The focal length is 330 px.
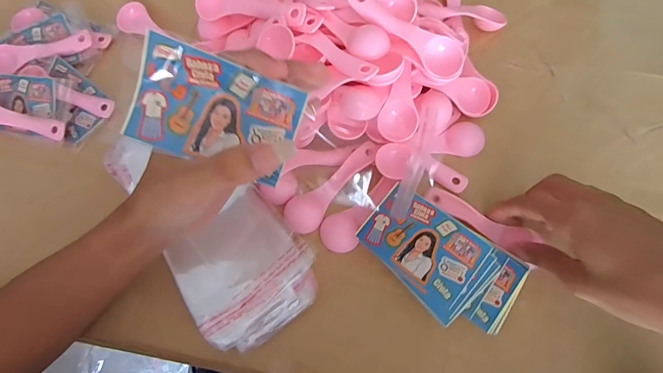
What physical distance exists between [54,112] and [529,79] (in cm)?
49.1

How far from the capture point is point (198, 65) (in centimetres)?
18.3

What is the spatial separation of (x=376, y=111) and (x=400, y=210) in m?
0.094

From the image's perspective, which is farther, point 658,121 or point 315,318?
point 658,121

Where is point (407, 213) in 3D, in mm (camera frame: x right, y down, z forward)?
(64, 22, 278)

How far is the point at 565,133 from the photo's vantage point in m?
0.322

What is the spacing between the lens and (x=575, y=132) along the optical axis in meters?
0.322

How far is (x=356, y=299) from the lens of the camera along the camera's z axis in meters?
0.293

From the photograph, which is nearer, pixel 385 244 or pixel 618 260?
pixel 618 260

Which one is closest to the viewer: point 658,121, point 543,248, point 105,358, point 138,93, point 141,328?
point 138,93

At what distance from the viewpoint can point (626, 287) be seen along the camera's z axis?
7.72 inches

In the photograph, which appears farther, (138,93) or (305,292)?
(305,292)

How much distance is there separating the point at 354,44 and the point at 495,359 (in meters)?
0.283

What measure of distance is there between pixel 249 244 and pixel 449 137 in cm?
22.5

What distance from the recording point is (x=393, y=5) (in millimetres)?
291

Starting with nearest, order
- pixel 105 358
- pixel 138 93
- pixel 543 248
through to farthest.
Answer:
1. pixel 138 93
2. pixel 543 248
3. pixel 105 358

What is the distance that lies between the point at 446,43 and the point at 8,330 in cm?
39.8

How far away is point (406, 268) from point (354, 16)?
0.740ft

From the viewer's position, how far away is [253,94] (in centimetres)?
18.9

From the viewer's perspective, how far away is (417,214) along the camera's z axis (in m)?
0.276

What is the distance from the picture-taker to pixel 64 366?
0.856 meters

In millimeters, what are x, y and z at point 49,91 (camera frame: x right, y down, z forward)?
(-290, -97, 344)

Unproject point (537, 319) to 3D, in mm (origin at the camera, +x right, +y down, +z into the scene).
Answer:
(169, 109, 274)
